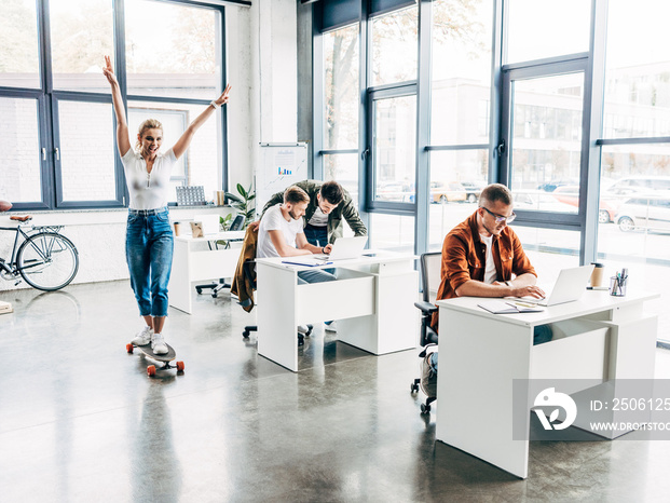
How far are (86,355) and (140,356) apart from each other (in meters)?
0.42

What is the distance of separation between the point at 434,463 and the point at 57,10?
7.24m

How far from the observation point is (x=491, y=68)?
6.03 metres

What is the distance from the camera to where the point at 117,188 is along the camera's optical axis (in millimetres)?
8151

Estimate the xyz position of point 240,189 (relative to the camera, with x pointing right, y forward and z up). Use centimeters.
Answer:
(-132, 855, 87)

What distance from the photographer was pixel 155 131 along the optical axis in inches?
164

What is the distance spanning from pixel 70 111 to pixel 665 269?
22.7 feet

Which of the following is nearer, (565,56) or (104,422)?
(104,422)

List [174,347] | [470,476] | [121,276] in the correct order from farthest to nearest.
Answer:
[121,276]
[174,347]
[470,476]

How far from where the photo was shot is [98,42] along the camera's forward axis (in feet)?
25.9

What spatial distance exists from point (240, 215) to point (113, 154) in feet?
6.43

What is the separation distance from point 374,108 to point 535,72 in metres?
2.41

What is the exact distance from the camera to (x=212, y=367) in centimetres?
449

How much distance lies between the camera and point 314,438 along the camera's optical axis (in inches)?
128

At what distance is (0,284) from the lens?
7367 millimetres

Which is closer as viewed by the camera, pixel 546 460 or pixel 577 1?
pixel 546 460

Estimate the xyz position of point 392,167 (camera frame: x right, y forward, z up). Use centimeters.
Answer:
(69, 740, 101)

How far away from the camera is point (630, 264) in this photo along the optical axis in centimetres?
515

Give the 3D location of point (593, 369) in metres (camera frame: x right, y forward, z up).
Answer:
(1.36, 3.21, -0.62)

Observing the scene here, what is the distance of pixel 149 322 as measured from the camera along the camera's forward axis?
4563 millimetres

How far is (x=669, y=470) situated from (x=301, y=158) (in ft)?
20.0

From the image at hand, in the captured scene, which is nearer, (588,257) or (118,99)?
(118,99)

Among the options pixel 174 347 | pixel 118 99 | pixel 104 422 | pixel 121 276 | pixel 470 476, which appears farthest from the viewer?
pixel 121 276
